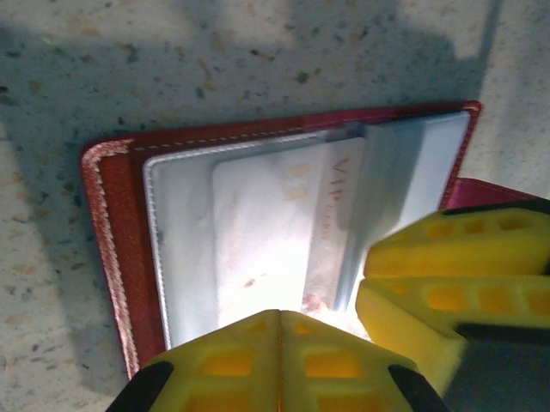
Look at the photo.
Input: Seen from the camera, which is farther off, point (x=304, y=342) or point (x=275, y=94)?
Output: Point (x=275, y=94)
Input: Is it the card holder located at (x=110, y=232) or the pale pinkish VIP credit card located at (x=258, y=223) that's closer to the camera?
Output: The card holder
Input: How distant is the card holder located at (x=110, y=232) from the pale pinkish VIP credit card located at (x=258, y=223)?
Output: 0.042 m
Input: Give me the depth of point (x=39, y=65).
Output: 0.062 m
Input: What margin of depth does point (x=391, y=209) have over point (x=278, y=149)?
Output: 0.048 m
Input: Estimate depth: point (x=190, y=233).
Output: 0.092 m
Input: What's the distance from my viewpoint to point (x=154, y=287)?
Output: 0.094 m
